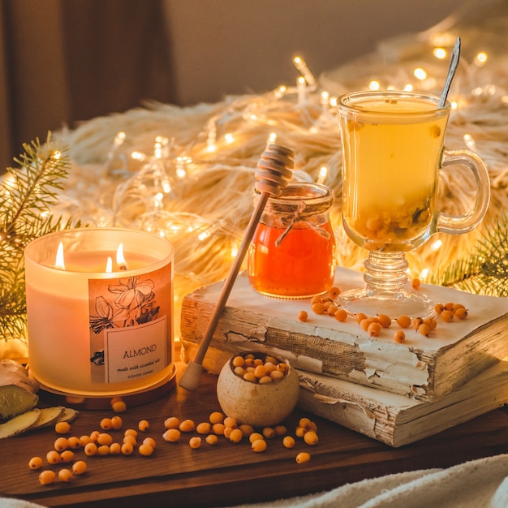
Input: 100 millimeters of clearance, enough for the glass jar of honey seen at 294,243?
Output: Yes.
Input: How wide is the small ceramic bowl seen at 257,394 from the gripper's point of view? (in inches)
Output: Best guess: 2.0 inches.
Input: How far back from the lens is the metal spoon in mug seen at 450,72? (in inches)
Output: That's 30.7 inches.
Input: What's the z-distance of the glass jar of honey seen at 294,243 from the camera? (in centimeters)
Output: Approximately 82.7 centimeters.
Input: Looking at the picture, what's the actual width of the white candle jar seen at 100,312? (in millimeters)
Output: My estimate is 110 millimeters.
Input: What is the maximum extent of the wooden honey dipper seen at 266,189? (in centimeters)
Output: Around 17.2 centimeters, longest side.
